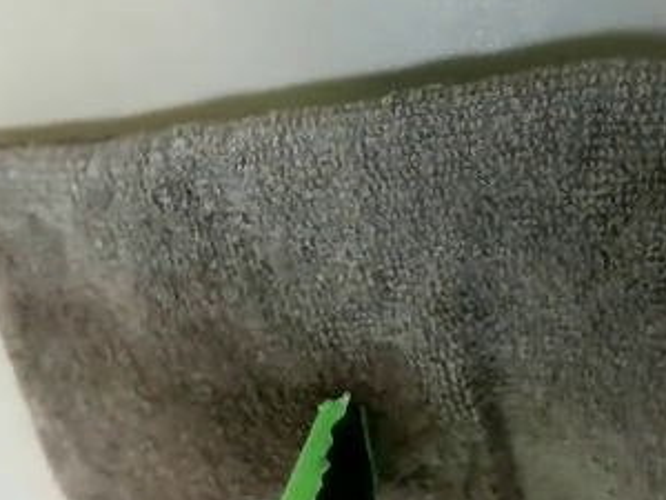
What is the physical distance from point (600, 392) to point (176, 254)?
77mm

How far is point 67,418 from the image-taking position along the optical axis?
0.575 ft

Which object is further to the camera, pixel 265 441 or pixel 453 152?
pixel 265 441

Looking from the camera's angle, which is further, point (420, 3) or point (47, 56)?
point (47, 56)

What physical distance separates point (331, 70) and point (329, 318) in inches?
1.63

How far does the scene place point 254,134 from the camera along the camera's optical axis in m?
0.133

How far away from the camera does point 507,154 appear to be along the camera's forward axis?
11.6 centimetres

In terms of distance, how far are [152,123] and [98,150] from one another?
0.011 metres

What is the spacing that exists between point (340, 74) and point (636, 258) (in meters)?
0.057

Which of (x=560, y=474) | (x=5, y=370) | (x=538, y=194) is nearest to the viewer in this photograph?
(x=538, y=194)

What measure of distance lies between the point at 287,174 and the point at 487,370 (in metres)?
0.046

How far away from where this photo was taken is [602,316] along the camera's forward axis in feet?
0.400

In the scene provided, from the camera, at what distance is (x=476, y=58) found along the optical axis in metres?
0.125

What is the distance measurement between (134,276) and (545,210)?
77 mm

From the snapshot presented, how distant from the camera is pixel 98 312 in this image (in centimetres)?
15.8

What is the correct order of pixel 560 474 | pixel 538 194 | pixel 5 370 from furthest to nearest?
pixel 5 370 > pixel 560 474 > pixel 538 194

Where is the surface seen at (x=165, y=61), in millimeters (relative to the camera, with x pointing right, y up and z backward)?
(-31, 33, -142)

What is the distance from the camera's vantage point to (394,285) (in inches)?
5.08

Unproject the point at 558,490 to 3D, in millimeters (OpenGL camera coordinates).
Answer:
(40, -44, -140)

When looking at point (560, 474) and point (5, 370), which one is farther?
point (5, 370)

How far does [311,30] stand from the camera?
0.131 m

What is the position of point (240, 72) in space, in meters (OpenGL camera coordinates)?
(-0.016, 0.031, -0.138)

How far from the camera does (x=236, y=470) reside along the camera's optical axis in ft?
0.524
